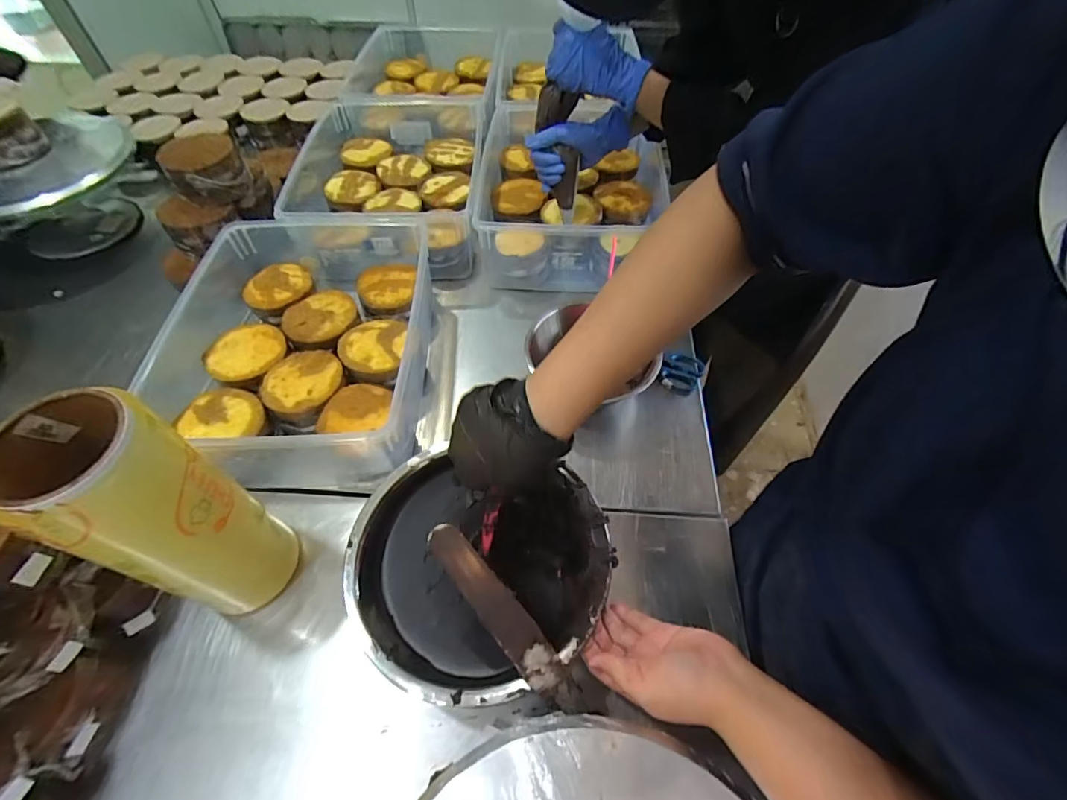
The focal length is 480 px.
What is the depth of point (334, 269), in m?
0.576
